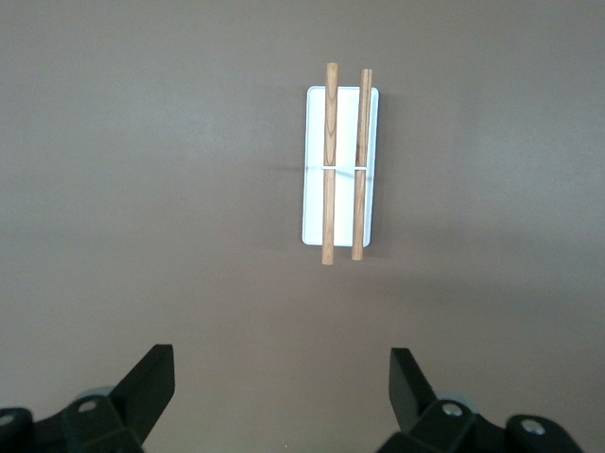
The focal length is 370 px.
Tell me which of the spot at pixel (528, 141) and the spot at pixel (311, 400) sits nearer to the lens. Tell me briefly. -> The spot at pixel (528, 141), I think.
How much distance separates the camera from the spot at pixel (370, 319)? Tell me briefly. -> The camera is 603mm from the spot at pixel (370, 319).
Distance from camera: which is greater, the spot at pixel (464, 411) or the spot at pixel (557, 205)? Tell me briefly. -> The spot at pixel (557, 205), by depth.
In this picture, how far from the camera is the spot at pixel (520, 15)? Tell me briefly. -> Close to 521mm.
